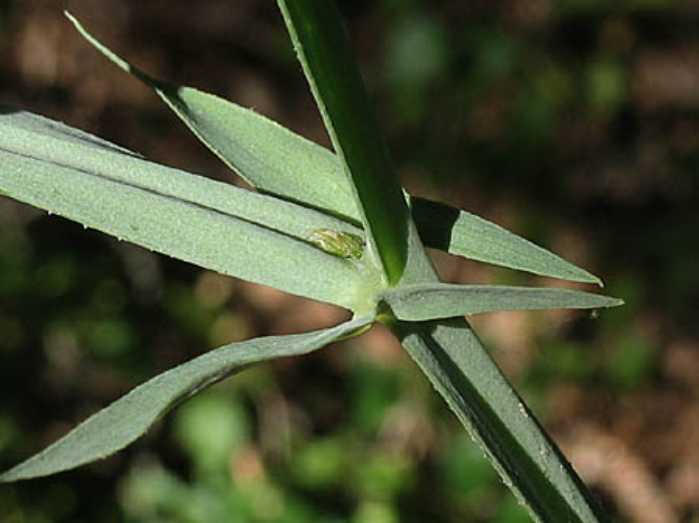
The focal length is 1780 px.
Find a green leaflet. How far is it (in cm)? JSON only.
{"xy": [329, 181], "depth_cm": 13.7}
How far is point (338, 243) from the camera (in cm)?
13.2
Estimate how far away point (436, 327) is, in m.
0.13
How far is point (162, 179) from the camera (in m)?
0.13
